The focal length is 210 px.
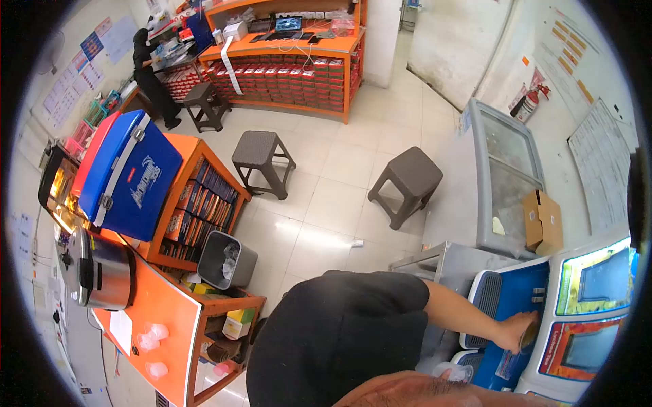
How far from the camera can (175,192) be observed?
84.8 cm

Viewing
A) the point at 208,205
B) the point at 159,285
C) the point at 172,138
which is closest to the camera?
the point at 159,285

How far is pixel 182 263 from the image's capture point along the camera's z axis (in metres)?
1.008

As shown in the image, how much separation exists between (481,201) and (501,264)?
293mm

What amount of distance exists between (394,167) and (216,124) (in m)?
1.951

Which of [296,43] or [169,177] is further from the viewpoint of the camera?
[296,43]

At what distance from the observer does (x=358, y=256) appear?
147.9 centimetres

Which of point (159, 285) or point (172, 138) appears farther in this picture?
point (172, 138)

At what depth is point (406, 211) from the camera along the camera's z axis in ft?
4.100

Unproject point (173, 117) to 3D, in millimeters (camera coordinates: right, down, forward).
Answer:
(-2214, -1190, 2166)

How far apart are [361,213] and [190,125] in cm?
226.8

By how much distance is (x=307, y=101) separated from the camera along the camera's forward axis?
1.751m

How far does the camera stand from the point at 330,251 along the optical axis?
1.518 meters

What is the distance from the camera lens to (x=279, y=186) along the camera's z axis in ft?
4.995

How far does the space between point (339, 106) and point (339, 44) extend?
1.938ft

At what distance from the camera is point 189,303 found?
0.600 m

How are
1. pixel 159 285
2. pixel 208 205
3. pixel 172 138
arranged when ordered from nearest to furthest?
pixel 159 285 < pixel 172 138 < pixel 208 205

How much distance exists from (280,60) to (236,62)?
1.862 feet

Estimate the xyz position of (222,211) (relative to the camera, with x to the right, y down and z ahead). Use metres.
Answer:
(-0.771, 0.076, 1.374)

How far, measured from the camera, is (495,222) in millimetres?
647

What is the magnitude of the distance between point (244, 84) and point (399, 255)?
6.808 feet

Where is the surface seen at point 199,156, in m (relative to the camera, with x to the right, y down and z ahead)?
(-0.714, -0.245, 0.971)
